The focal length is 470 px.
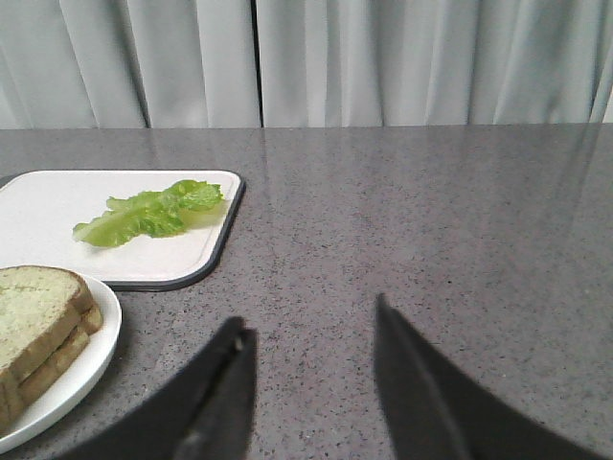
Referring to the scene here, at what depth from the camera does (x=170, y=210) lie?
1.645 feet

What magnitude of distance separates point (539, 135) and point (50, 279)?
68.3 cm

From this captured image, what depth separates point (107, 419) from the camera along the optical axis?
31.3 cm

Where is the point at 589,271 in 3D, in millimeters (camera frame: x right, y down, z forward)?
(261, 48, 434)

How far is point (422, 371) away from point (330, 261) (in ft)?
1.235

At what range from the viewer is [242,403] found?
9.0 cm

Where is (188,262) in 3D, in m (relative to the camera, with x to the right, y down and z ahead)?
(-0.111, 0.041, 0.453)

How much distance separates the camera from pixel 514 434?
0.213 ft

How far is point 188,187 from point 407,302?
28.8 centimetres

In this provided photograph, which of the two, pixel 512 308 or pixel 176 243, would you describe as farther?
pixel 176 243

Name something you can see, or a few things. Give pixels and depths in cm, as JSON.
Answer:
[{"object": "bread", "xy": [34, 306], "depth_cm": 35.2}, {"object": "lettuce", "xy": [148, 213], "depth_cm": 51.0}]

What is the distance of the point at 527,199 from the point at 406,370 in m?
0.530

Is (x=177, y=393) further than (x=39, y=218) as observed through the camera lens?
No

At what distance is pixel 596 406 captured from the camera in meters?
0.311

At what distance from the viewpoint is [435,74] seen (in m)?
0.736

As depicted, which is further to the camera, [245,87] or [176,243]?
[245,87]

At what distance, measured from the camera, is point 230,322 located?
112 mm

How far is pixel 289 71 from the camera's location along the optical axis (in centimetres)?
74.9
